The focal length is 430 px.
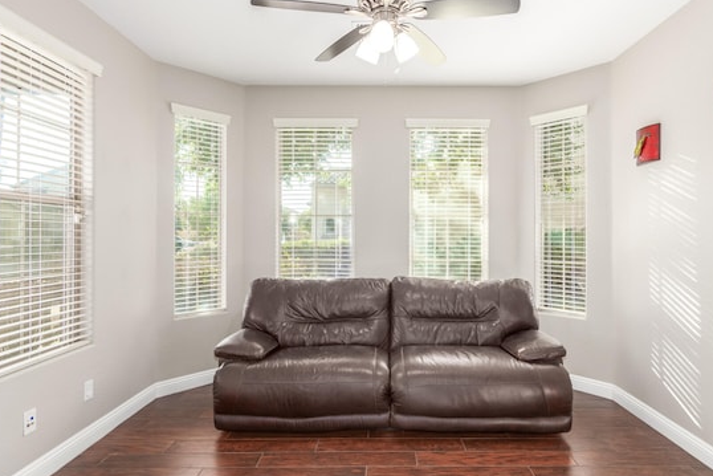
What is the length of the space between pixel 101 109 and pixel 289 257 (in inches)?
79.3

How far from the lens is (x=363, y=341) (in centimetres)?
347

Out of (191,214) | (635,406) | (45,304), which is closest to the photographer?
(45,304)

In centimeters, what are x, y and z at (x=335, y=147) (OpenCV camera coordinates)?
(-20, -91, 432)

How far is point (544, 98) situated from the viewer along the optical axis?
3.98 metres

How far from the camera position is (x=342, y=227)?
14.2 ft

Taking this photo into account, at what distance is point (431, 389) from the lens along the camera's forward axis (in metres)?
2.80

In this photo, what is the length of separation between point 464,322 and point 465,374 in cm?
71

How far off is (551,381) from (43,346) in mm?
3123

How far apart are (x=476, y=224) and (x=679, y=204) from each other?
1.80 m

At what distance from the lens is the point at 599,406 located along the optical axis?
3.34 m

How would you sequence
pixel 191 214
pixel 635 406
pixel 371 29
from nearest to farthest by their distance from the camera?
pixel 371 29, pixel 635 406, pixel 191 214

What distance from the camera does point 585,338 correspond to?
3.69 metres

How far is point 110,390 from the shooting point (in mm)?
3169

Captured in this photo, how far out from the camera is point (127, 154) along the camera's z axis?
3396 millimetres

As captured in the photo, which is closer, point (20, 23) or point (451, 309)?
point (20, 23)

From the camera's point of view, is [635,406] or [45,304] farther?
[635,406]

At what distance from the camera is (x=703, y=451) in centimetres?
245

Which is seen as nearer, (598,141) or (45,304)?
(45,304)

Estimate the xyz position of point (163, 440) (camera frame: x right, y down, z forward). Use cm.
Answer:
(-127, 134, 294)

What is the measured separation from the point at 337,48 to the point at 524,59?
5.87 feet

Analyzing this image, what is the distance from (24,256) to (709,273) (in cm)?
395

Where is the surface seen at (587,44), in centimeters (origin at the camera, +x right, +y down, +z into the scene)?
(180, -150, 320)
